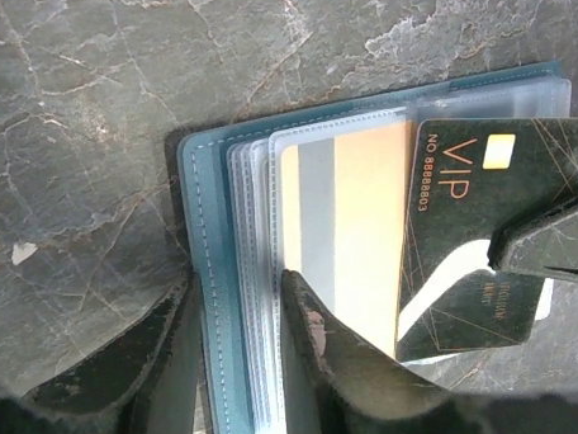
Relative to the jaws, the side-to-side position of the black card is 8.0 cm right.
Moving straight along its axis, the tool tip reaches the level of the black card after 3.8 cm.
